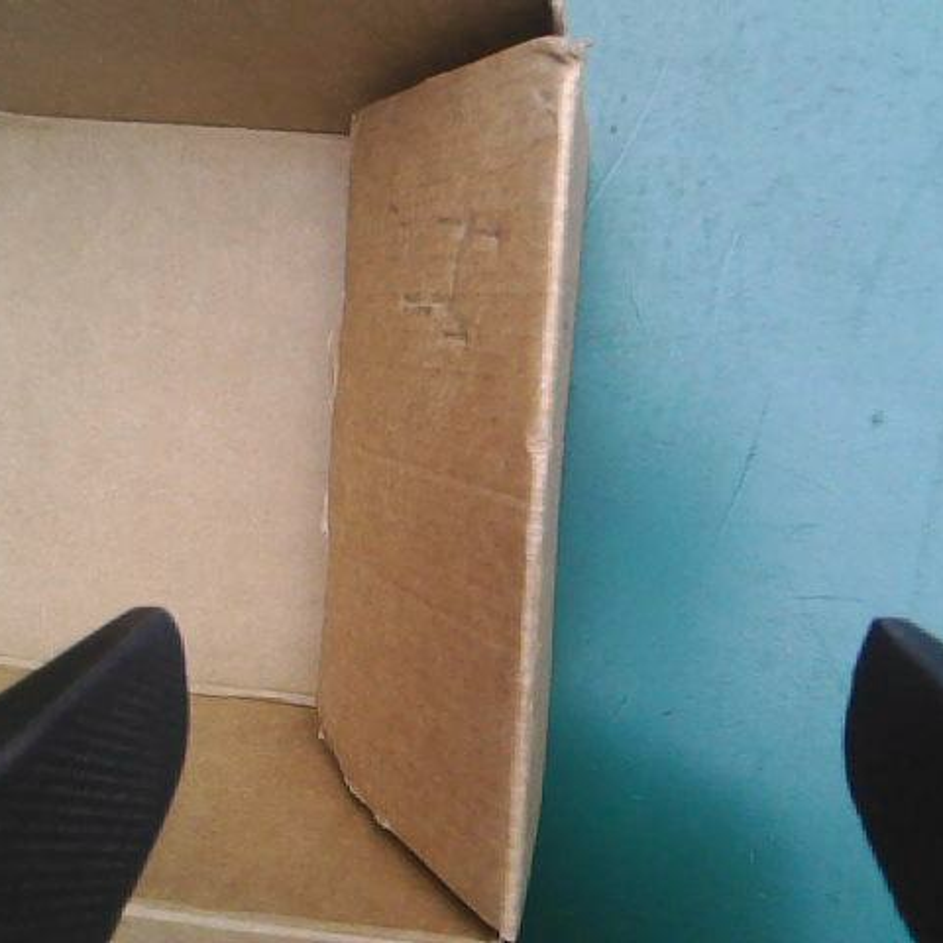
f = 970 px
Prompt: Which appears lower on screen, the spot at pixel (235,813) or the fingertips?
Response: The spot at pixel (235,813).

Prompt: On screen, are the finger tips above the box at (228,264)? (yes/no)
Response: No.

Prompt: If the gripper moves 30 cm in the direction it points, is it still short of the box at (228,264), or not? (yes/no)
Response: No.

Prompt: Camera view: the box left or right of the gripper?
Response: Left.

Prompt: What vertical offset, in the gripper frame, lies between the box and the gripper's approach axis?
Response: Up: 1.3 cm.

